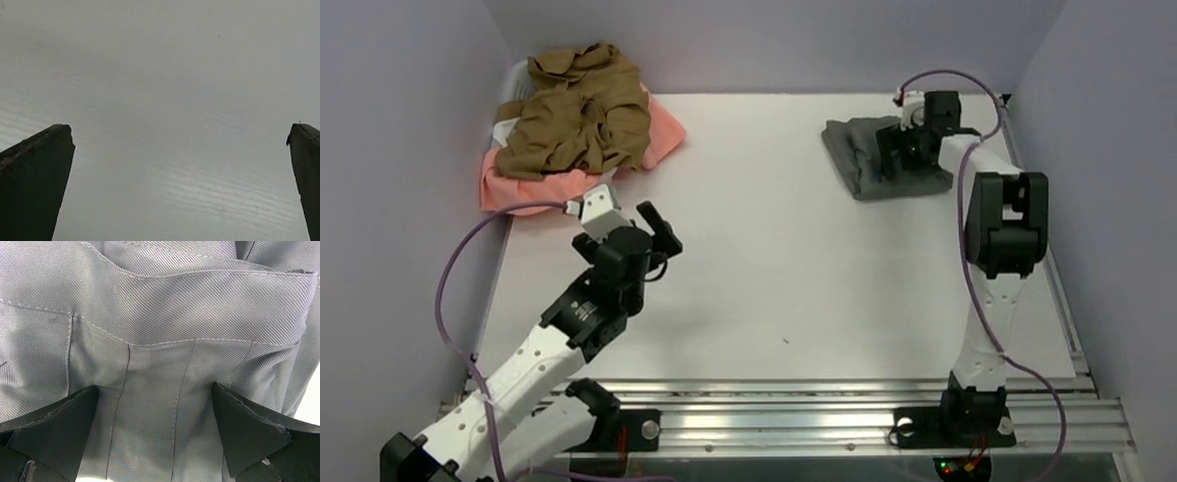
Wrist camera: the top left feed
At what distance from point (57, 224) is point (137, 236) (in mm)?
59

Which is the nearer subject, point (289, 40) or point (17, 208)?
point (17, 208)

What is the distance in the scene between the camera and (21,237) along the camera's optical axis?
0.370 ft

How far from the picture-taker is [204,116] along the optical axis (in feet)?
1.122

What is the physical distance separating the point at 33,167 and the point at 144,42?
23.5 cm

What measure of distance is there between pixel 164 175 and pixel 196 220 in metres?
0.045

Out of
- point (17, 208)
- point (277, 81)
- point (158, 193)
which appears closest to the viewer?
point (17, 208)

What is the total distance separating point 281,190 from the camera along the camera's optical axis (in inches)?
13.72

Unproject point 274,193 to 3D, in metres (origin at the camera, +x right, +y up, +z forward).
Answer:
(0.101, -0.063, 0.346)

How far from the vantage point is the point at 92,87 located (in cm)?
32.1

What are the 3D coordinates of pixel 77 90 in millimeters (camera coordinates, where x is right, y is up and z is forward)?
(-63, 24, 318)

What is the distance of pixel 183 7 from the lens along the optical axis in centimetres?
35.6

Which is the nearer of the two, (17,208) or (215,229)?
(17,208)

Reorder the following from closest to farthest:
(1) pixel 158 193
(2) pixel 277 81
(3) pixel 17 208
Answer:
(3) pixel 17 208, (1) pixel 158 193, (2) pixel 277 81

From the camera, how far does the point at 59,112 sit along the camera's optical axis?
0.311 m

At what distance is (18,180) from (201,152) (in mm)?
236

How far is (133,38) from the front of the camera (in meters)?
0.338

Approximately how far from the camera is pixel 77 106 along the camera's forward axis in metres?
0.316

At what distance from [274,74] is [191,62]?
3.31 inches

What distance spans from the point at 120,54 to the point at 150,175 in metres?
0.101

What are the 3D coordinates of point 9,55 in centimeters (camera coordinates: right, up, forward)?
(-11.3, 4.9, 30.9)

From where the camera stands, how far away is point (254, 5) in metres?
0.377

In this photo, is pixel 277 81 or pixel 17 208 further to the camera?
pixel 277 81
